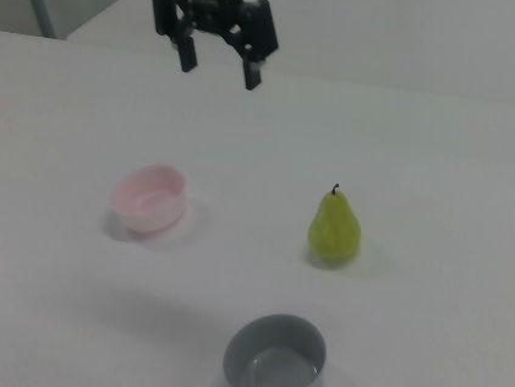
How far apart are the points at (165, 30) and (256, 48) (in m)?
0.13
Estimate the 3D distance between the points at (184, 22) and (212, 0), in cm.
5.1
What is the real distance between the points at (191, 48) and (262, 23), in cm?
12.2
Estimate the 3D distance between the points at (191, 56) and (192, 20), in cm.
6.8
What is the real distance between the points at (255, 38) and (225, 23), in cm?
3.9
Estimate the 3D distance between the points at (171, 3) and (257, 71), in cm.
12.3
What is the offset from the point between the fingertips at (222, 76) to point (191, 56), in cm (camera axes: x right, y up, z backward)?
-3.7, 2.3, -1.4
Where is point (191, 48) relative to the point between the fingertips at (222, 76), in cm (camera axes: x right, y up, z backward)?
-3.6, 3.3, -1.1
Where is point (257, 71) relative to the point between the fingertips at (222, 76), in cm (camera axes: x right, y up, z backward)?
4.2, 0.3, 4.3
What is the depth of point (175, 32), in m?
0.82
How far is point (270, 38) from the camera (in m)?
0.78
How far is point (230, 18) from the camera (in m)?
0.77
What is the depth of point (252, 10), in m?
0.75
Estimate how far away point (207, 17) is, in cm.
77.4
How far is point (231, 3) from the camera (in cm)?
76.0
